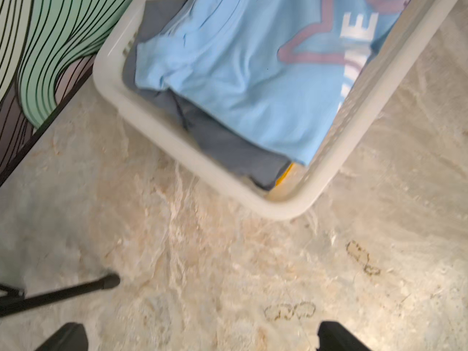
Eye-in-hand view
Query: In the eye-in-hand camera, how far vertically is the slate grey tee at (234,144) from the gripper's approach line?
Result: up 0.017 m
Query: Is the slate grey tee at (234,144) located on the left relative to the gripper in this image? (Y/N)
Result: N
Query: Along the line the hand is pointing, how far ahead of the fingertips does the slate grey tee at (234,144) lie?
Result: around 0.179 m
